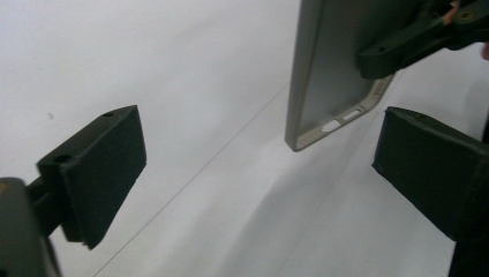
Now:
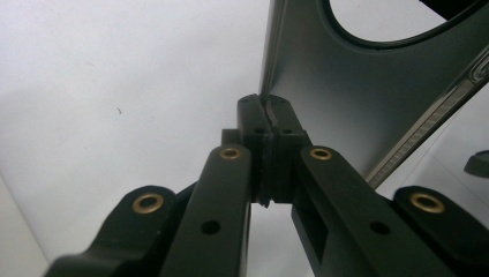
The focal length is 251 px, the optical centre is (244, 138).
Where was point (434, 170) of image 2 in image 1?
hidden
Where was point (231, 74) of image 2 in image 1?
[171, 64]
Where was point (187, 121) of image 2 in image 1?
hidden
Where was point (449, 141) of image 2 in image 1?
[398, 101]
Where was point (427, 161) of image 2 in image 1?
[379, 123]
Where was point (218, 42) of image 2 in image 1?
[155, 34]
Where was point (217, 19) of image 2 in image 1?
[152, 11]
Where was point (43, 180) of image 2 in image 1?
out of view
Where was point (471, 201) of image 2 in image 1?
hidden
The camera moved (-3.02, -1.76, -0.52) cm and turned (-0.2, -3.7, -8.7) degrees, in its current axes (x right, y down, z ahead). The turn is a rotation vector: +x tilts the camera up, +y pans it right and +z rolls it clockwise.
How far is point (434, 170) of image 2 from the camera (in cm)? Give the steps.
Match in image 1: hidden, so can't triangulate
Depth by eye ≈ 25.4 cm
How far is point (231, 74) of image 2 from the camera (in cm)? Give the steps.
Match in image 1: (171, 64)
Lens distortion: small
Corrected for the turn = (171, 64) rotated by (0.2, 3.7, 8.7) degrees = (200, 55)
Shift in x = 200 - 231 = -31 px
Pixels from centre = 200 - 244 = -44 px
Depth = (focal length · move right - pixels from centre · move ahead) / shift = (251 · (-3.02) - (-44) · (-0.52)) / (-31) = (-758.02 - 22.88) / (-31) = -780.9 / (-31) = 25.2 cm
